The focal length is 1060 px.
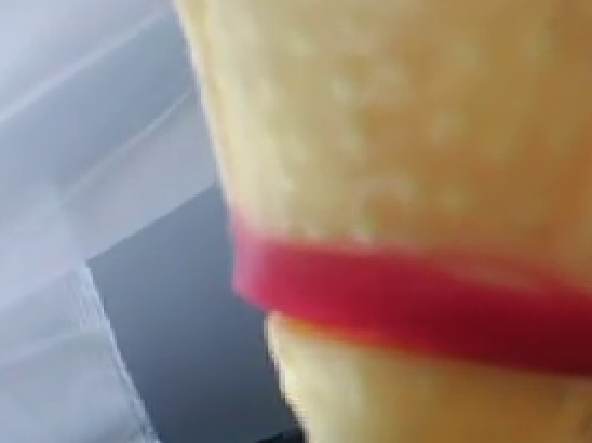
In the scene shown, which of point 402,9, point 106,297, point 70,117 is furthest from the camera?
point 106,297

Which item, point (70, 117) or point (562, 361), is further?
point (70, 117)

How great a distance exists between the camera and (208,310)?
2.778ft

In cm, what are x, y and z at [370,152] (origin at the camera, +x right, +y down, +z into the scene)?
(0.6, -0.5, 7.9)

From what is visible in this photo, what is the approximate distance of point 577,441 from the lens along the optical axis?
86mm

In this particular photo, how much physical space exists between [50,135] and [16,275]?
12.9 centimetres

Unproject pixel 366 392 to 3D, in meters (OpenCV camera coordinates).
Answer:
(0.006, 0.014, 0.085)

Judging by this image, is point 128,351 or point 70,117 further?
point 128,351

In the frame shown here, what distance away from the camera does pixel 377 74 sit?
0.252 ft

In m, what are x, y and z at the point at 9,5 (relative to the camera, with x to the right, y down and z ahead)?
(-0.126, -0.095, 0.500)

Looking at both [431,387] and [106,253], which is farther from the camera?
[106,253]

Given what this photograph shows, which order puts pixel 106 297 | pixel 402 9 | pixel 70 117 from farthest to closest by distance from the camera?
pixel 106 297
pixel 70 117
pixel 402 9

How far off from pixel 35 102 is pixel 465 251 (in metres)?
0.494

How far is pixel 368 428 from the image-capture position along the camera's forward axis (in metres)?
0.086

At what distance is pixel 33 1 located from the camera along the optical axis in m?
0.503

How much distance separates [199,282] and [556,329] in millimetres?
761

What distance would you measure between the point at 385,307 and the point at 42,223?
1.967 feet

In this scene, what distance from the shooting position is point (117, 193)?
0.676 m

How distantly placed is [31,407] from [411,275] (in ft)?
2.196

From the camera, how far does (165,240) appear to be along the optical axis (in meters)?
0.800

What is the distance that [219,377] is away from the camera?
864 mm

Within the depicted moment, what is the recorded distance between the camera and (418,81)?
0.076 meters
